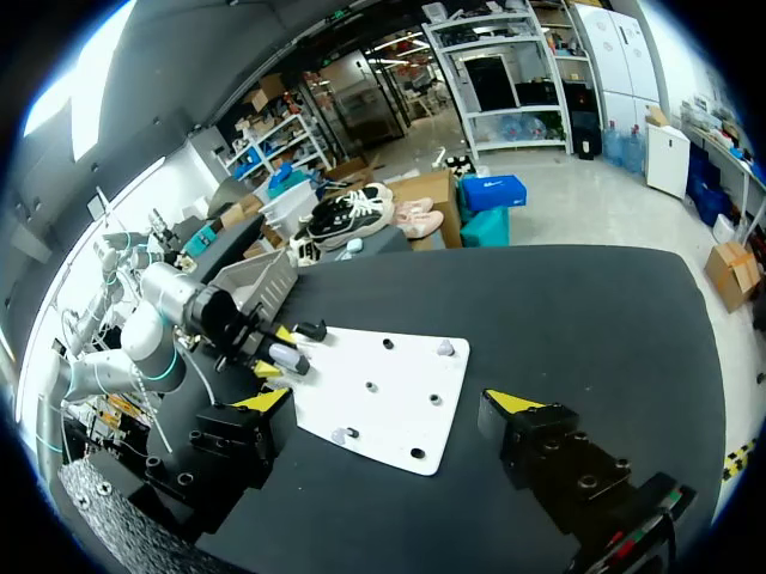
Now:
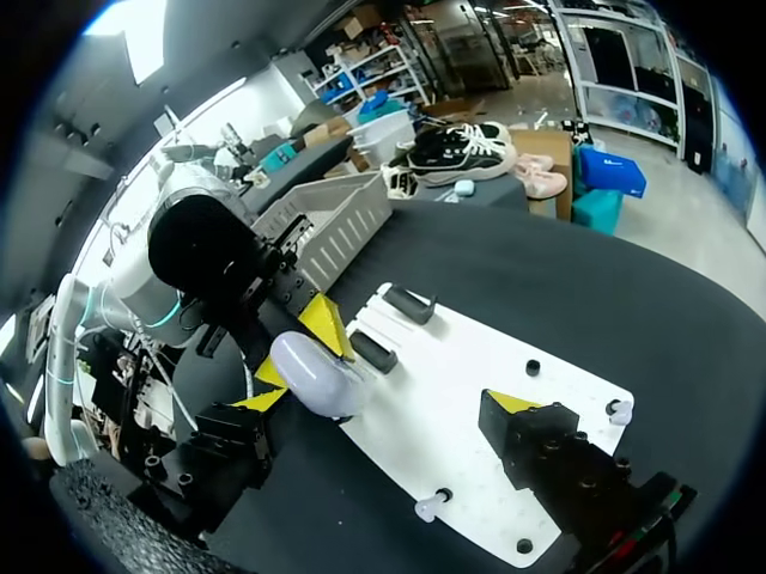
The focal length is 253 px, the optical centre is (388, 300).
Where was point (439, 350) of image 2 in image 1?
[333, 353]
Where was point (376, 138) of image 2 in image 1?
[284, 212]
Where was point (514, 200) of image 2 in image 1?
[396, 244]
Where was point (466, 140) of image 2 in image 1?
[350, 206]
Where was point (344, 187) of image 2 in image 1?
[259, 264]
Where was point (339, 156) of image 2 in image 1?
[254, 234]
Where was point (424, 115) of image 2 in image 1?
[327, 180]
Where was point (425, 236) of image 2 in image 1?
[320, 288]
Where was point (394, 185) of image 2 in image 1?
[302, 255]
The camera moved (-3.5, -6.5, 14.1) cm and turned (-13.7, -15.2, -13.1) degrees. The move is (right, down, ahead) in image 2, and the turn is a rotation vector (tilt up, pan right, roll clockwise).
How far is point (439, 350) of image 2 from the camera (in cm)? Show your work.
Match in image 1: (333, 353)
Lens distortion: small
Corrected for the turn = (333, 353) rotated by (13.7, 15.2, 13.1) degrees = (398, 286)
Parallax in y = 286 - 350 = -64 px
Pixels from centre = 286 - 300 = -14 px
Depth = (focal length * move down - pixels from centre * move ahead) / parallax = (253 * (-6.5) - (-14) * 14.1) / (-64) = (-1644.5 - (-197.4)) / (-64) = -1447.1 / (-64) = 22.6 cm
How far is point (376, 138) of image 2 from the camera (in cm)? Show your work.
Match in image 1: (284, 212)
Lens distortion: too large to triangulate
Depth by eye: about 142.9 cm
